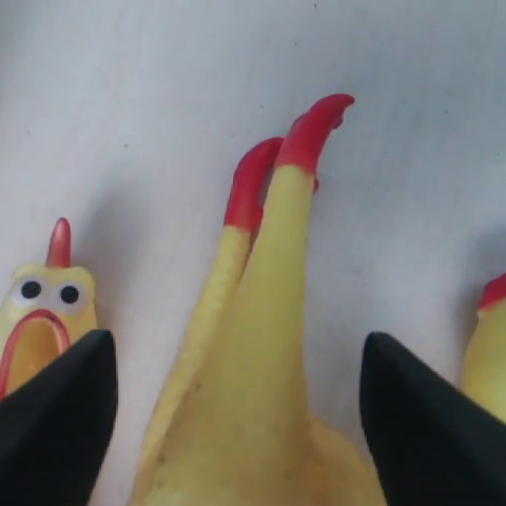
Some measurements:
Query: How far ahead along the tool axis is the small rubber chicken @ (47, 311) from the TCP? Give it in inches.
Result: 1.3 inches.
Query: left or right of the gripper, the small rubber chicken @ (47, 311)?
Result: Left.
